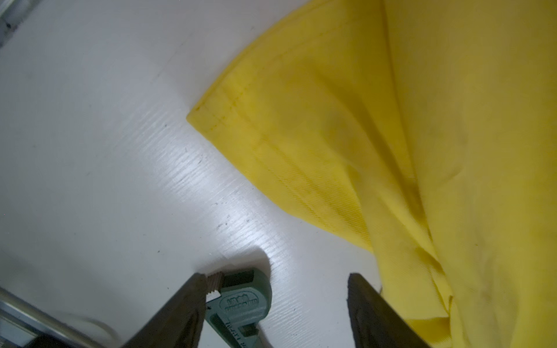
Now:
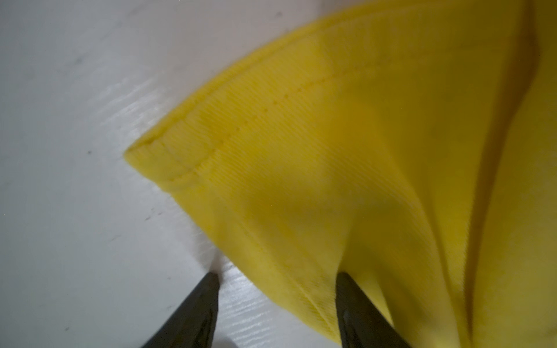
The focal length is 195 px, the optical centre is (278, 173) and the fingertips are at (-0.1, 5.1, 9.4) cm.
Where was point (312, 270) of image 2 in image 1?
[303, 181]
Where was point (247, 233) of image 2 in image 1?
[257, 159]
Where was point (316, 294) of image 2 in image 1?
[310, 199]
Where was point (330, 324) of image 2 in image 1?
[325, 219]
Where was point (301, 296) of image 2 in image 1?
[301, 202]
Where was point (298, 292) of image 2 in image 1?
[298, 199]
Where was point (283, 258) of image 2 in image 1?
[283, 174]
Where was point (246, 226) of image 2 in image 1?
[255, 154]
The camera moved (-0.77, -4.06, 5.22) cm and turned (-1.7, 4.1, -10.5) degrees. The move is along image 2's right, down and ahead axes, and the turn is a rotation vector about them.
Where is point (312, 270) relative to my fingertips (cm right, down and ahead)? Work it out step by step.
Match in image 1: (303, 181)
Lens distortion: small
With the camera's turn undone = (303, 181) rotated by (1.7, -4.1, 10.5) degrees = (288, 178)
Parallax in y = 178 - 270 = -92 px
Pixels from centre = 178 - 173 = 5 px
Depth = (focal length * move down - pixels from centre * move ahead) / parallax = (195 * (-4.06) - 5 * 5.22) / (-92) = (-791.7 - 26.1) / (-92) = -817.8 / (-92) = 8.9 cm
Right of the camera: about 1.6 cm
Down from the camera: about 4.1 cm
From the fingertips = (right, down, depth) - fingertips = (1.6, 4.1, 8.9) - (-0.1, 5.1, 9.4) = (1.7, -1.0, -0.5) cm
Between the fingers? maybe
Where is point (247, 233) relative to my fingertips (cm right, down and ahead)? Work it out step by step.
Match in image 1: (257, 159)
Lens distortion: small
With the camera's turn undone = (257, 159) rotated by (1.7, -4.1, 10.5) degrees = (246, 148)
Parallax in y = 148 - 233 = -85 px
Pixels from centre = 148 - 173 = -25 px
Depth = (focal length * move down - pixels from centre * move ahead) / parallax = (195 * (-4.06) - (-25) * 5.22) / (-85) = (-791.7 - (-130.5)) / (-85) = -661.2 / (-85) = 7.8 cm
Right of the camera: about -1.2 cm
Down from the camera: about 2.2 cm
From the fingertips = (right, down, depth) - fingertips = (-1.2, 2.2, 7.8) - (-0.1, 5.1, 9.4) = (-1.1, -2.9, -1.6) cm
Between the fingers? no
